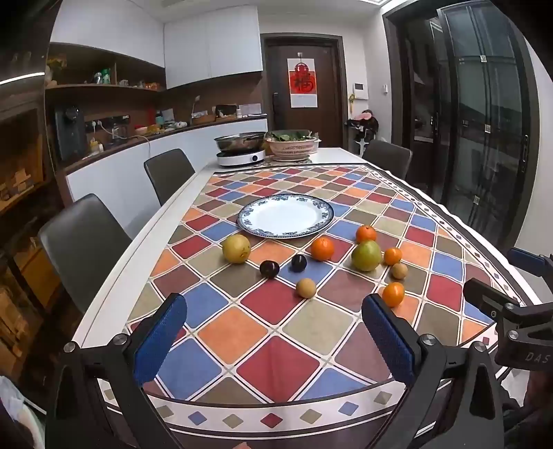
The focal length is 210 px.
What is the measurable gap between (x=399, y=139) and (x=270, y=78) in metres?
1.61

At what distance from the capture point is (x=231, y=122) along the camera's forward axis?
1.89 m

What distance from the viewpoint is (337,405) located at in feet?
0.50

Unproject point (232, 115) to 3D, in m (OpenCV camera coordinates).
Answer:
(-0.451, -1.278, 1.989)

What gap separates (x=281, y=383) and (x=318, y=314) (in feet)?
0.34

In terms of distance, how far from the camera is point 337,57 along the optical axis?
1790mm

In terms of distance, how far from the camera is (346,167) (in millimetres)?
860

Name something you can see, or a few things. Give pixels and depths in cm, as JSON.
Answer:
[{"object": "bench", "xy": [166, 214], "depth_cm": 56.8}, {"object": "yellow pear", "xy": [236, 249], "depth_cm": 33.6}, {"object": "white plate", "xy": [285, 216], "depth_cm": 48.8}, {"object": "green apple", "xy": [366, 256], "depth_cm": 29.2}]

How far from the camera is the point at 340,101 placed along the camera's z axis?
2.12 metres

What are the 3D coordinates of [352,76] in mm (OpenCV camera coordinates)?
(916, -1871, 1864)

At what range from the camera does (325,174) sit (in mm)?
766

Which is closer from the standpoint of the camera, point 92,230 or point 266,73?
point 92,230

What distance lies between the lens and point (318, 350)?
21.2 cm

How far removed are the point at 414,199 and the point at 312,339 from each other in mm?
551

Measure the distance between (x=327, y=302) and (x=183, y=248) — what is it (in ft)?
0.99

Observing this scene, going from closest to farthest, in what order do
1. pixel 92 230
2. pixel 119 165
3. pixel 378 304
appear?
pixel 378 304 < pixel 92 230 < pixel 119 165

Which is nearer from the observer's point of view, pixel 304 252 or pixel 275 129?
pixel 304 252

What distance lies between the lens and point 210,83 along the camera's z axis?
1751mm
